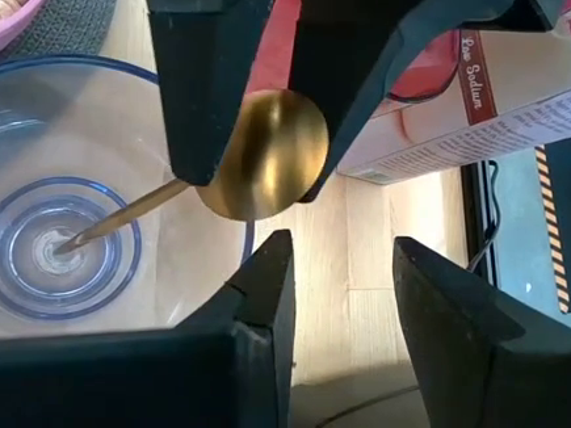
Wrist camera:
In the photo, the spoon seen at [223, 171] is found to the left of the gripper.
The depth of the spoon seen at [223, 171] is 10.2cm.
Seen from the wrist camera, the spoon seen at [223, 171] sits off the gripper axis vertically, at 2.4cm up.
